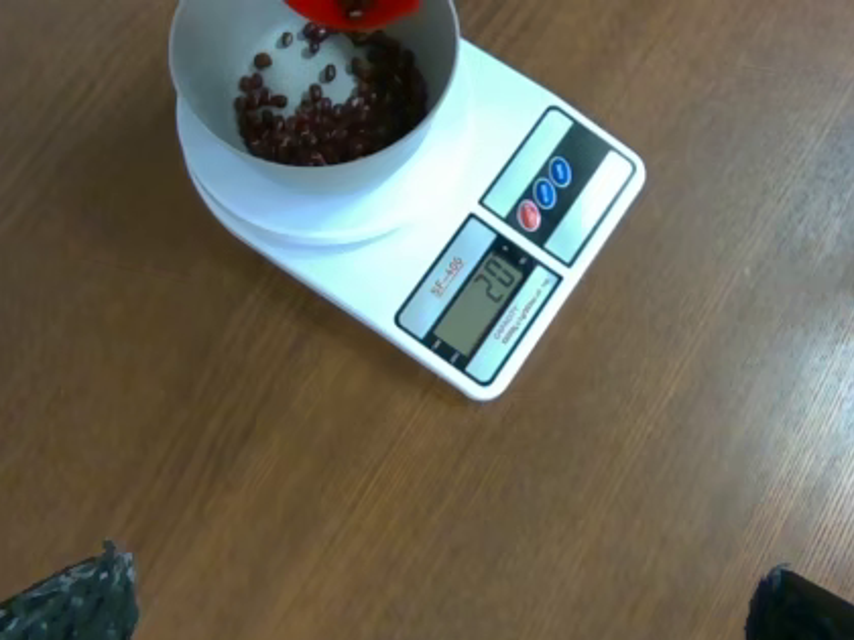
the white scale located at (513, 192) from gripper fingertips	26.4 cm
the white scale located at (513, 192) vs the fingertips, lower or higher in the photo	higher
